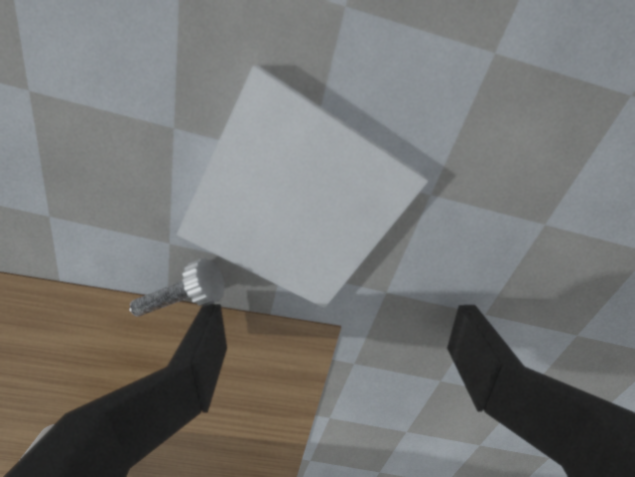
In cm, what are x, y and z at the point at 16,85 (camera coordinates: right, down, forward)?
(-7.7, -3.9, 8.3)

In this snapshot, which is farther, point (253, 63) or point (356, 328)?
point (356, 328)

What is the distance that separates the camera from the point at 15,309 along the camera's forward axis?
0.119m

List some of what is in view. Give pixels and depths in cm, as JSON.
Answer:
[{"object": "tile", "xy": [296, 192], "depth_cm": 8.9}, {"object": "bolt", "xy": [196, 283], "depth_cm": 9.4}]

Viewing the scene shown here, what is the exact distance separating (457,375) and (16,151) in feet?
0.550

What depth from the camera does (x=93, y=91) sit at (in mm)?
84

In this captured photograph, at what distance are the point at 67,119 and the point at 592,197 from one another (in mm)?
148

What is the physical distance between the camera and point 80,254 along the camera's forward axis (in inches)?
4.25

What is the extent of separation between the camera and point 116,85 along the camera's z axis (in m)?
0.083

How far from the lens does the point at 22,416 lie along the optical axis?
0.151m

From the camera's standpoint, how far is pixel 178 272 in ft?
0.362

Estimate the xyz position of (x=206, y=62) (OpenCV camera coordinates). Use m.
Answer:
(-0.027, -0.043, 0.080)

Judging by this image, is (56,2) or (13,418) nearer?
(56,2)

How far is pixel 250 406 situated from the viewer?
0.143 metres

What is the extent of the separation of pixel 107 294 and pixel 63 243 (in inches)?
0.86

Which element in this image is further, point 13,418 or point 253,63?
point 13,418

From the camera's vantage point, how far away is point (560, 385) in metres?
0.080

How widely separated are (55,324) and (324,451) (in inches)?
5.18
